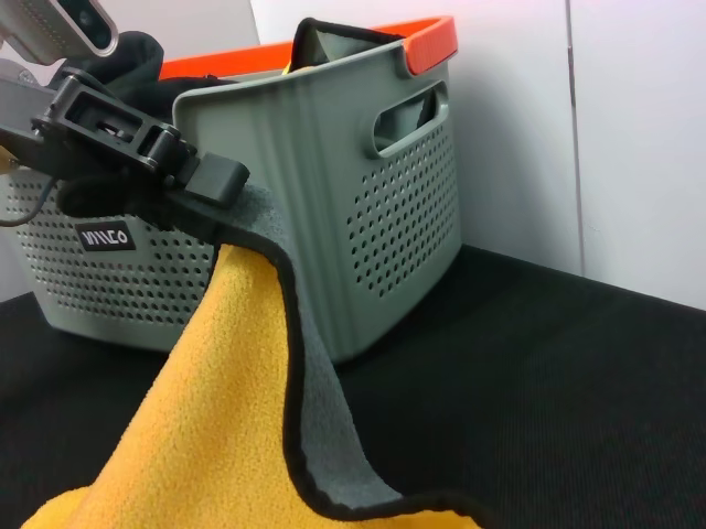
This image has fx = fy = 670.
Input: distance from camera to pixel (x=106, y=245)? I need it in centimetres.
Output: Relative to the camera, pixel (x=106, y=245) sits at a depth of 46.6 cm.
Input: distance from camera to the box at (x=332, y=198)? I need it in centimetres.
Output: Relative to the camera, the box at (x=332, y=198) sits at a depth of 40.7 cm.
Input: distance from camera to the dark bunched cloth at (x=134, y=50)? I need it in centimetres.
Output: Relative to the camera, the dark bunched cloth at (x=134, y=50) sits at a depth of 50.8 cm.
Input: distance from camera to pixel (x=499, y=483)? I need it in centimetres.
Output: Relative to the camera, pixel (x=499, y=483) sits at a depth of 32.8 cm.
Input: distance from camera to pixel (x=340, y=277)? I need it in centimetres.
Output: Relative to the camera, pixel (x=340, y=277) sits at a depth of 42.8 cm.
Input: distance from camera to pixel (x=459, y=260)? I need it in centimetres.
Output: Relative to the camera, pixel (x=459, y=260) sits at a depth of 58.3 cm.
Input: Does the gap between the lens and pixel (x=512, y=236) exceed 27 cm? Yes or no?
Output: yes
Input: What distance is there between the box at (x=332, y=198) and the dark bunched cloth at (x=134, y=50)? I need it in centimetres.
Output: From the box at (x=332, y=198) to the dark bunched cloth at (x=134, y=50) it is 22.0 cm.
